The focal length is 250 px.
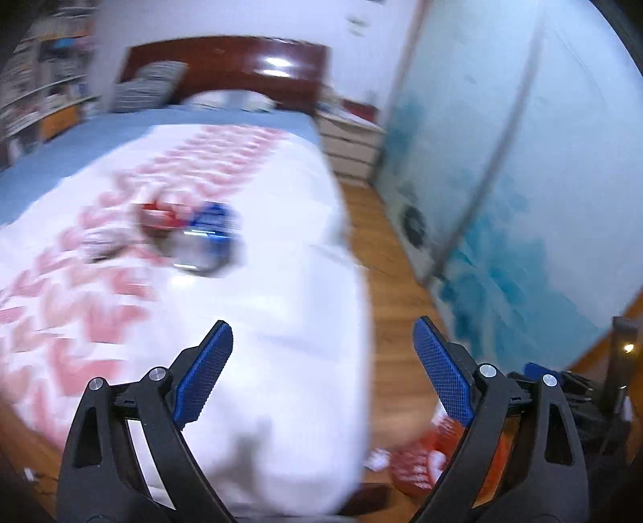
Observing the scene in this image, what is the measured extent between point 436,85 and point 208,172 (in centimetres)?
146.0

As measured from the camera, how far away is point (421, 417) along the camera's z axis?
67.6 cm

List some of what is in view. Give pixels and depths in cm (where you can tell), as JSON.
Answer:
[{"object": "basket", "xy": [417, 458]}, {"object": "bed", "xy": [281, 281], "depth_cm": 29.3}, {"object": "dark red headboard", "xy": [240, 64], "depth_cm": 143.6}]

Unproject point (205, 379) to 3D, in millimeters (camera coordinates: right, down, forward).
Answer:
(-44, 46, 79)

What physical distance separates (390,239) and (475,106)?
0.935 metres

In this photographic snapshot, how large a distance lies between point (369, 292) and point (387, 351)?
0.983 ft

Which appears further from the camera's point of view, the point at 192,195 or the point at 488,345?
the point at 488,345

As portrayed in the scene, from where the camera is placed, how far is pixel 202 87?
1.452 meters

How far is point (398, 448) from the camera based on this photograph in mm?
578

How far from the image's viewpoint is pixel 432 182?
1213mm

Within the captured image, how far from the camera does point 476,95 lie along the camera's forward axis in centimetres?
81.4

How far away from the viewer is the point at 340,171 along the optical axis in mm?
1889

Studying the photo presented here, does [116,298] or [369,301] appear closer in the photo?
[116,298]

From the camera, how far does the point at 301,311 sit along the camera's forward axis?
10.50 inches

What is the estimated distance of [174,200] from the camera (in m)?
0.428

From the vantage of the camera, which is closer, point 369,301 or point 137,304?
point 137,304

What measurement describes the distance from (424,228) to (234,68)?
6.055 feet

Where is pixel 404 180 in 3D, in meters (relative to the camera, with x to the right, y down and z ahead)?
(0.561, -0.527, 1.533)
